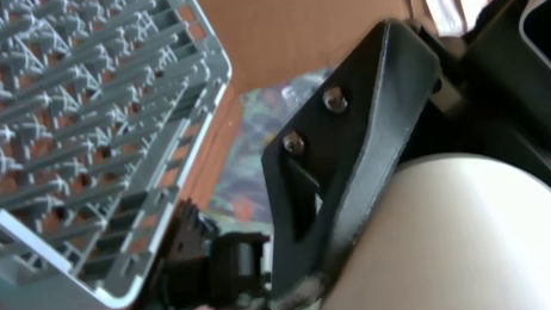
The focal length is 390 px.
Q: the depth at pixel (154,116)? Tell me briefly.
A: Around 57.2 centimetres.
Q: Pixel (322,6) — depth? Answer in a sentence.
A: Pixel (322,6) sits about 80.6 centimetres away.
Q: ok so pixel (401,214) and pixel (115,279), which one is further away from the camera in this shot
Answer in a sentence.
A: It would be pixel (115,279).
